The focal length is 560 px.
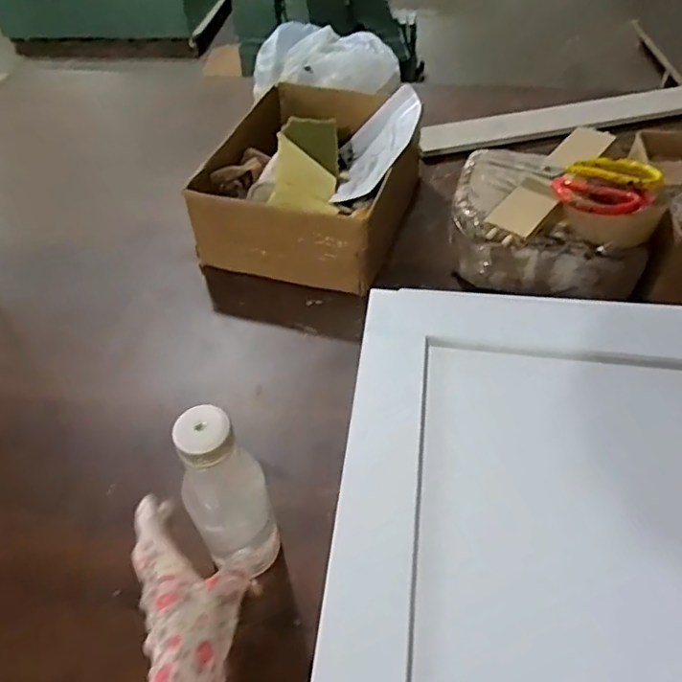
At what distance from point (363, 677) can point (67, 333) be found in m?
0.57

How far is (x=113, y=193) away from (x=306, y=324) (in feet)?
1.43

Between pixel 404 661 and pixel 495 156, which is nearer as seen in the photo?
pixel 404 661

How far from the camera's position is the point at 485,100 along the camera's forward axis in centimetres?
106.5

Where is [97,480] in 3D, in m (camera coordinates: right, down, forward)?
(-0.249, 0.142, 0.567)

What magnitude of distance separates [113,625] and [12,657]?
0.262 feet

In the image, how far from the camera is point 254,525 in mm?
438

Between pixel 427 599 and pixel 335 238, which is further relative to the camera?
pixel 335 238

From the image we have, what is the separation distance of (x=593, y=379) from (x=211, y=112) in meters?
0.92

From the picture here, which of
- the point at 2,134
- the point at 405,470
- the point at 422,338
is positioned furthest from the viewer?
the point at 2,134

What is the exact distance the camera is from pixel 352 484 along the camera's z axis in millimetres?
336

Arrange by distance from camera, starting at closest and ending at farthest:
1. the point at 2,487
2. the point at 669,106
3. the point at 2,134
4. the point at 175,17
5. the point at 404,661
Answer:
the point at 404,661
the point at 2,487
the point at 669,106
the point at 2,134
the point at 175,17

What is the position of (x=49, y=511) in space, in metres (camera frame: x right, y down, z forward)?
(-0.287, 0.168, 0.548)

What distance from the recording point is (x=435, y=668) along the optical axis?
276 mm

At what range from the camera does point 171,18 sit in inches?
98.07

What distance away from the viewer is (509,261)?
677 mm

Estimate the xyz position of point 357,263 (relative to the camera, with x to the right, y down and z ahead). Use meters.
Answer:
(0.021, -0.095, 0.684)

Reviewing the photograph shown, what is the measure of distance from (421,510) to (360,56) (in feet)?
2.53

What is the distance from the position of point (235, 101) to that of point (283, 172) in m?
0.39

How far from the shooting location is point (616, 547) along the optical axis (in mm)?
322

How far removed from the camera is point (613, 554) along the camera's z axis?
1.050 feet

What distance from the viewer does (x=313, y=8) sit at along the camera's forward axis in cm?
177.5

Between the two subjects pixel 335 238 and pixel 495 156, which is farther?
pixel 495 156
